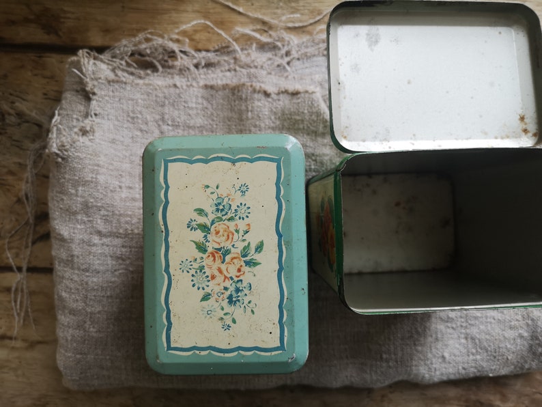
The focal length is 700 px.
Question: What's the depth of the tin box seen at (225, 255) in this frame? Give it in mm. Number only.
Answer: 398

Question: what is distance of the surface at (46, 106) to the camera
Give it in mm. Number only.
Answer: 496

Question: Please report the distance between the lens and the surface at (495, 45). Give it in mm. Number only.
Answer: 449

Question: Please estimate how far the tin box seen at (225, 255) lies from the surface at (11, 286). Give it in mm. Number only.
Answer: 185

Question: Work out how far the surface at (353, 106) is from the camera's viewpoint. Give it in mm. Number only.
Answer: 440

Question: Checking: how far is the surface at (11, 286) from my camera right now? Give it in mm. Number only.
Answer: 493

